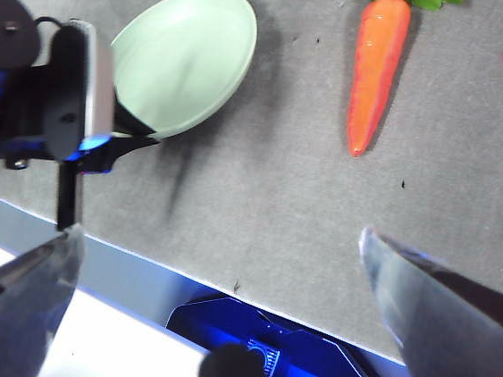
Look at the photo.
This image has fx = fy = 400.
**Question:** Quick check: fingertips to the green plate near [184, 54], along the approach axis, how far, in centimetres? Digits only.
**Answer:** 35.7

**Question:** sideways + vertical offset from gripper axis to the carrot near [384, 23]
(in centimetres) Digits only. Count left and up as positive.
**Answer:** (-13.4, 5.7)

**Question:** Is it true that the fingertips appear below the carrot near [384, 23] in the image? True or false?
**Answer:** True.

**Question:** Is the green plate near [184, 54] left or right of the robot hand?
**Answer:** left

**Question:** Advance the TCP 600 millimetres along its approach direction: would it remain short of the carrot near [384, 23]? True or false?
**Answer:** False.

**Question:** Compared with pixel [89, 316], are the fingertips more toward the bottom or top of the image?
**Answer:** Top.

